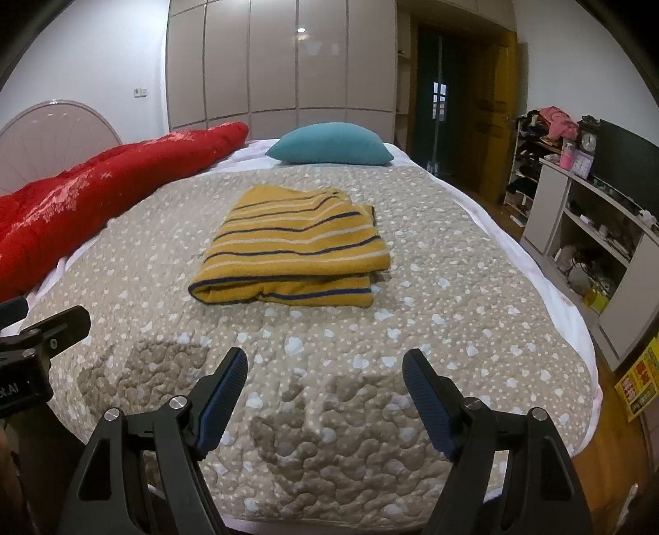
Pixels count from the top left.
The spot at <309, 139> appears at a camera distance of 0.754 metres.
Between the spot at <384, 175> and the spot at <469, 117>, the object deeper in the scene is the spot at <469, 117>.
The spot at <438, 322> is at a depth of 0.237 metres.
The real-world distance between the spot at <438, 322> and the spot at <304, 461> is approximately 0.180 metres.
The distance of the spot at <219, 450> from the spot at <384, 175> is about 0.718 metres.
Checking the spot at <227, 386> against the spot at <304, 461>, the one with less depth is the spot at <227, 386>.
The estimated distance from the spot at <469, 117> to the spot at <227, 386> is 3.469 metres.
